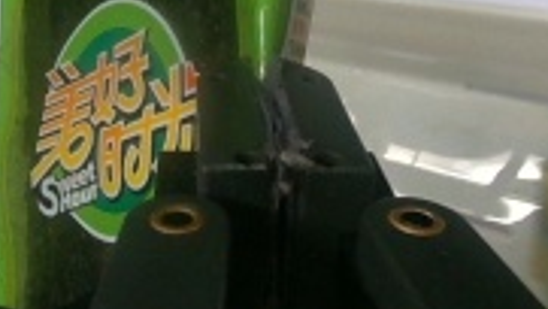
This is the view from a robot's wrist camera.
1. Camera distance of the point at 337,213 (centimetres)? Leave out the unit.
8.1
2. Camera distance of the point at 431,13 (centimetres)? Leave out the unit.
26.5
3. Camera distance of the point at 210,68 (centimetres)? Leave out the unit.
11.2
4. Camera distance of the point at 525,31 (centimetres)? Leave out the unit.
24.8
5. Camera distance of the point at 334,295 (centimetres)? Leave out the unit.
8.4
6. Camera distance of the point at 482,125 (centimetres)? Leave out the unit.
27.2
